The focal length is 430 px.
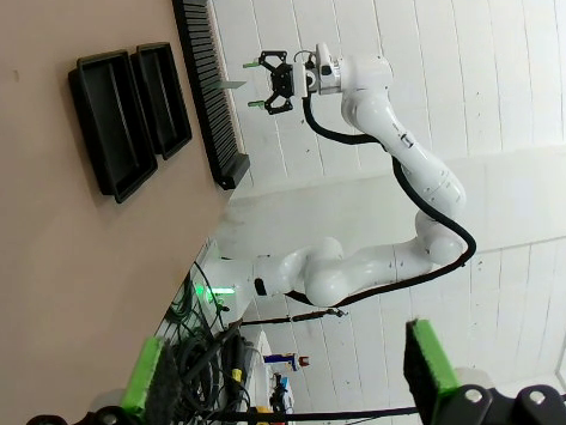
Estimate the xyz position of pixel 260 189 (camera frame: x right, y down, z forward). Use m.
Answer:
(-0.121, -0.120, 2.286)

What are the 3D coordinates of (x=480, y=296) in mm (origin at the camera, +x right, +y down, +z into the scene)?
(1178, 509, 2374)

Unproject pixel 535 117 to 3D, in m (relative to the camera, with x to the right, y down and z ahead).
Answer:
(1.298, -0.485, 1.927)

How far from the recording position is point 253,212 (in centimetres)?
227.8

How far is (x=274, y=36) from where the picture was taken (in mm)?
1970

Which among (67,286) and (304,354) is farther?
(304,354)

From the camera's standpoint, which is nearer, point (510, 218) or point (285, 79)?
point (285, 79)

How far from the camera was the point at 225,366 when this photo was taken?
1.219 meters

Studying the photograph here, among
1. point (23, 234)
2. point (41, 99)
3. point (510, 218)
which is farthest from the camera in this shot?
point (510, 218)

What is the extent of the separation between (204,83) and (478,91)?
5.086 feet

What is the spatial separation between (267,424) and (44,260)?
0.996m

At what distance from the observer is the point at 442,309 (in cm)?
244.3

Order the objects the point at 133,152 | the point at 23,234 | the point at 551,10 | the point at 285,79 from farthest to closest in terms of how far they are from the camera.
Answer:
the point at 551,10 → the point at 285,79 → the point at 133,152 → the point at 23,234

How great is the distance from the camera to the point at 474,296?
237.9 centimetres

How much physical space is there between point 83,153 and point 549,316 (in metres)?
2.839

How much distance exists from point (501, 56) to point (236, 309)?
67.60 inches

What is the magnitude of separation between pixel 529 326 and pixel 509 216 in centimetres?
89.8

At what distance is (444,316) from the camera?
8.076 feet

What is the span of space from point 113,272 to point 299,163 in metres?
1.726

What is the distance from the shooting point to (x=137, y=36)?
66.4 cm

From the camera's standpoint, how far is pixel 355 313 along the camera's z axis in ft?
8.255

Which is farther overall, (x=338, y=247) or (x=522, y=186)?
(x=522, y=186)

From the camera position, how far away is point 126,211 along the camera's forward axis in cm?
59.1
